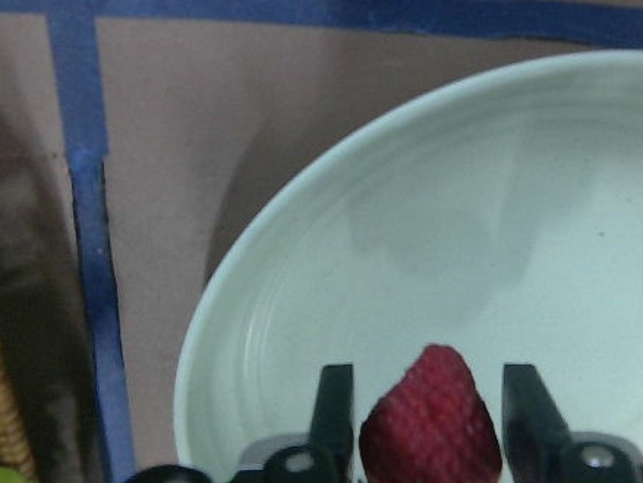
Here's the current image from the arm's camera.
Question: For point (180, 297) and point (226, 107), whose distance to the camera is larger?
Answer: point (180, 297)

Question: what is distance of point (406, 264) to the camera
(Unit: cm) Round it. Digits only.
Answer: 17

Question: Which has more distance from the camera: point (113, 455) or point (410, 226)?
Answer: point (113, 455)

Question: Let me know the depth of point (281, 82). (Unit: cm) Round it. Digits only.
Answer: 16

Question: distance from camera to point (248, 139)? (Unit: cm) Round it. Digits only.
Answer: 16

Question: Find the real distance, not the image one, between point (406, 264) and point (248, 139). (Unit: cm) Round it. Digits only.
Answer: 5

